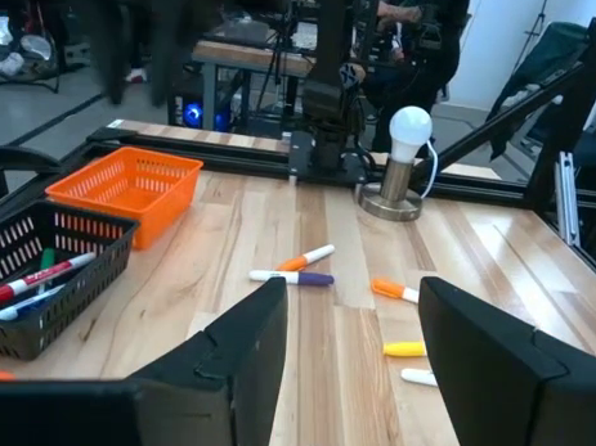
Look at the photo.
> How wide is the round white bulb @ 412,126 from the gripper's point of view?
~5.2 cm
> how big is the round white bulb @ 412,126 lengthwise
~7.6 cm
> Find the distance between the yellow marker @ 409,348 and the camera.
~37.3 cm
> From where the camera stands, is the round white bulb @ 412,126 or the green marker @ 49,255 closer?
the green marker
